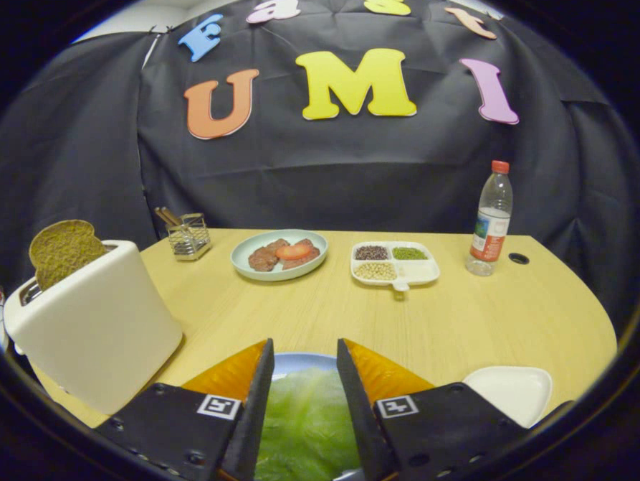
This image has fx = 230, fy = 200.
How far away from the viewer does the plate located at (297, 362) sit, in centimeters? 20.9 centimeters
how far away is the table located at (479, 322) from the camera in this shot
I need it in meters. 0.253 meters
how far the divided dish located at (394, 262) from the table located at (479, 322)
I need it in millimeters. 207 millimeters
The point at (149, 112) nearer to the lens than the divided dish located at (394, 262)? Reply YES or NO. NO
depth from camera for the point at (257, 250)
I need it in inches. 19.3 inches
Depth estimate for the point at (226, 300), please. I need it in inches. 13.9 inches
